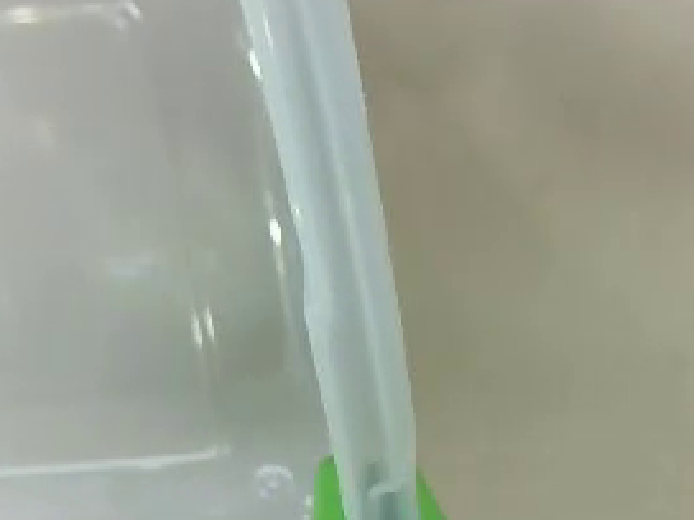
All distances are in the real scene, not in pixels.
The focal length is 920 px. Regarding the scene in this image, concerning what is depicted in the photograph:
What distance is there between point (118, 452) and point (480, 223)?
0.100 metres

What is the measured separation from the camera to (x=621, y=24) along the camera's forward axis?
171 millimetres

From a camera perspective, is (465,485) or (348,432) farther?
(465,485)

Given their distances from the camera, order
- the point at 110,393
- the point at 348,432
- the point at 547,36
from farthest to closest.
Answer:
the point at 110,393
the point at 547,36
the point at 348,432

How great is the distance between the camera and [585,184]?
7.33 inches

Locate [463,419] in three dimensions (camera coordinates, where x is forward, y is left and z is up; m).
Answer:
(0.212, -0.027, -0.037)

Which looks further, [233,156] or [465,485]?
[465,485]

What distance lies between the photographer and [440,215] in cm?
19.1

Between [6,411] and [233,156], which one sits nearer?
[233,156]

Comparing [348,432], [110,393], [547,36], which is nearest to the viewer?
[348,432]

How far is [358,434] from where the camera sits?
12.0cm

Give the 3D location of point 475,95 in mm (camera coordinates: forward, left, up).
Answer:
(179, -25, 33)

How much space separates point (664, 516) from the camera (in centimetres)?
22.2

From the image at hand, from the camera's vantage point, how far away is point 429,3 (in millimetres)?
172

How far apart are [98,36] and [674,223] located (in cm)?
12.6

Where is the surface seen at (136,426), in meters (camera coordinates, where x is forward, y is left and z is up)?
(0.208, 0.049, -0.039)

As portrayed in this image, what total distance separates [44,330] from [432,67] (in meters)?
0.103

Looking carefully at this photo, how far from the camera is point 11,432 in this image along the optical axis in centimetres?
21.3

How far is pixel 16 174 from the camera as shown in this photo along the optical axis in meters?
0.190

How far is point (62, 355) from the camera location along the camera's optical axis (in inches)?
8.03

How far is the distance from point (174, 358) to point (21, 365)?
0.038 metres
